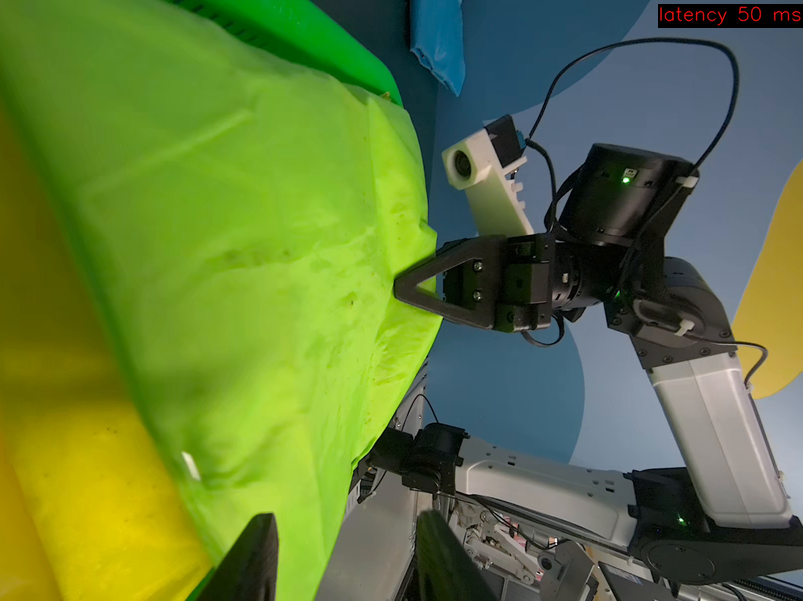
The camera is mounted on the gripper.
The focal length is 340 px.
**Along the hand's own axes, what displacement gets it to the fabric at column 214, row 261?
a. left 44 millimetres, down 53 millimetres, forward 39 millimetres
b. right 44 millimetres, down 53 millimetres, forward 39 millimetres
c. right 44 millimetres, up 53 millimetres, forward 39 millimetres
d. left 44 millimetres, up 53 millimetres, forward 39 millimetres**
d.

